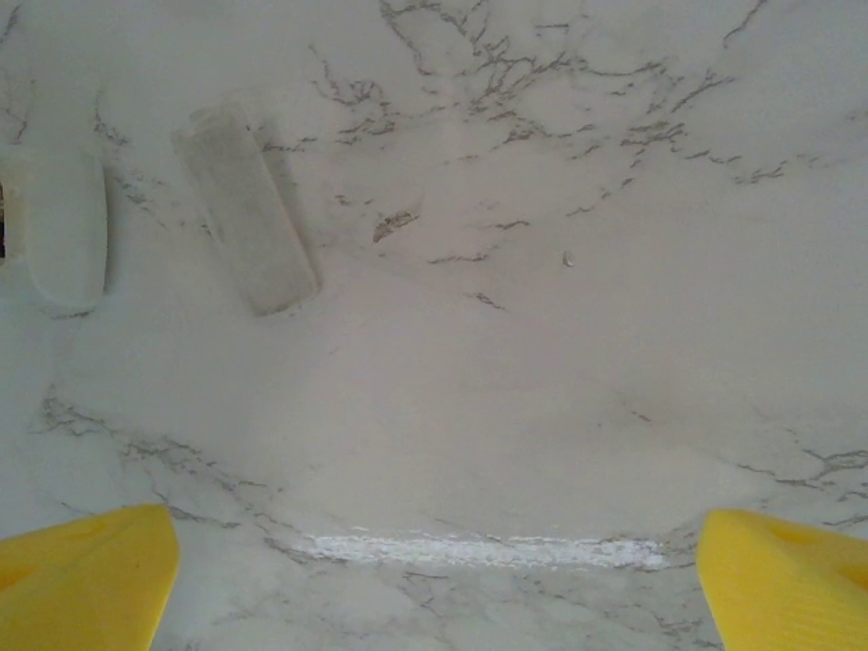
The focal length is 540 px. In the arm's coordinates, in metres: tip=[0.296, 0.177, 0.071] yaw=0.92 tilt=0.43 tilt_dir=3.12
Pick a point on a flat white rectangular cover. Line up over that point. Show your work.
Flat white rectangular cover: pixel (247, 212)
Going straight down, the gripper lands at: (492, 439)
Gap right in the picture ≈ -0.070 m
Gap up in the picture ≈ 0.064 m
Picture right, in the arm's axes = (cos(yaw), sin(yaw)) = (cos(0.92), sin(0.92)) = (0.606, 0.796)
Picture up, in the arm's axes = (-sin(yaw), cos(yaw)) = (-0.796, 0.606)
Move = gap right * picture right + gap up * picture up = -0.070 * (0.606, 0.796) + 0.064 * (-0.796, 0.606) = (-0.093, -0.017) m
New position = tip + move = (0.296, 0.177) + (-0.093, -0.017) = (0.203, 0.160) m
Length of the move = sqrt((-0.093)^2 + (-0.017)^2) = 0.095 m
Lined up already (within 0.02 m)? 0.095 >= 0.02, so no
